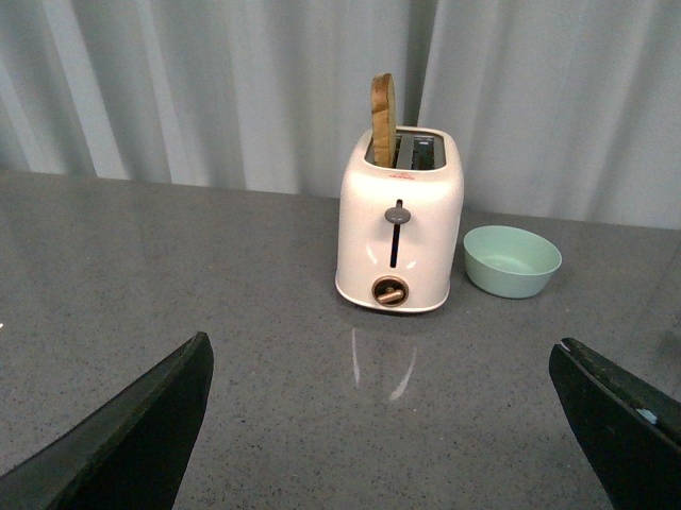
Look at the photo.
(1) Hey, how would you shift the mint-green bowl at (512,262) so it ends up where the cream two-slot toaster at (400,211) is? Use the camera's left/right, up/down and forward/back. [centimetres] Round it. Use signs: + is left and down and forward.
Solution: [+18, -5, -19]
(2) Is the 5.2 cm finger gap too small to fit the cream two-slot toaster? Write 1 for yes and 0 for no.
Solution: 1
